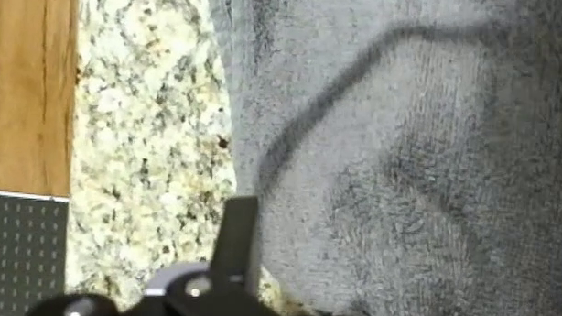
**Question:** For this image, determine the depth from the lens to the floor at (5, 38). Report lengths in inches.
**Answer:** 49.2 inches or so.

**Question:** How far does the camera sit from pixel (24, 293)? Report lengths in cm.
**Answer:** 127.1 centimeters from the camera.

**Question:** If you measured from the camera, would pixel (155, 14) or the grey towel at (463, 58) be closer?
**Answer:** The nearer one is the grey towel at (463, 58).

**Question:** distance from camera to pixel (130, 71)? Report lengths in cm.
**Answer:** 34.5 centimeters from the camera.

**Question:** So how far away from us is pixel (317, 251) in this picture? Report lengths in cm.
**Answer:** 24.7 centimeters from the camera.

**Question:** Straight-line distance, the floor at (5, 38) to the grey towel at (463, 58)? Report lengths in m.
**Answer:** Roughly 1.170 meters.

